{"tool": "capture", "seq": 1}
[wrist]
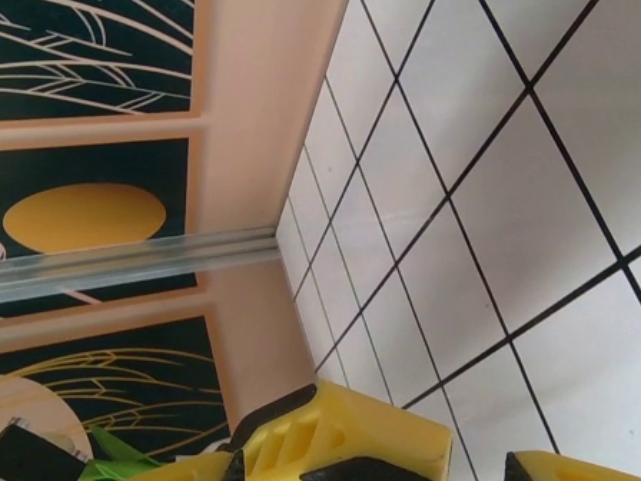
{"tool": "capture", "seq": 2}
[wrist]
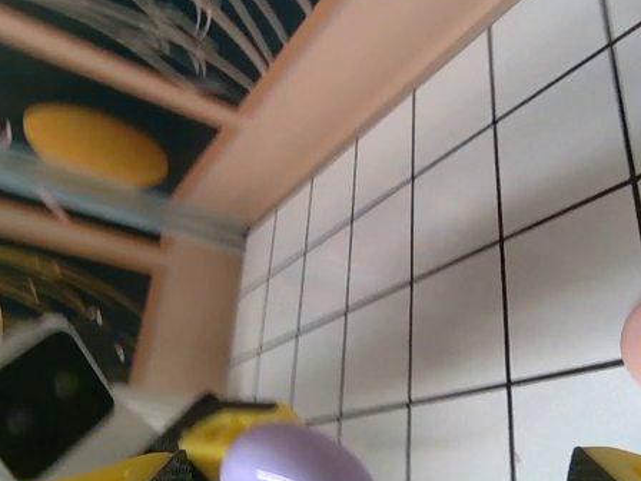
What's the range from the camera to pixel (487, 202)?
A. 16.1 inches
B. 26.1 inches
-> A
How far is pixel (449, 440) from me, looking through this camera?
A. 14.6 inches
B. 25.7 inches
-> A
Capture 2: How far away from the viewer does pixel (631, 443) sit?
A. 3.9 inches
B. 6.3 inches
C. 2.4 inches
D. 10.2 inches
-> D
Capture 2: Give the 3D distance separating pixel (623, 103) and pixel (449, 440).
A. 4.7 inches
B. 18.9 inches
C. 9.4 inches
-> C
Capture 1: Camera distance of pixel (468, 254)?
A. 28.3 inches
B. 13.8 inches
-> B
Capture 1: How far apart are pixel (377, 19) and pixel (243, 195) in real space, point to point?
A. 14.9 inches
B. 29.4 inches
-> A
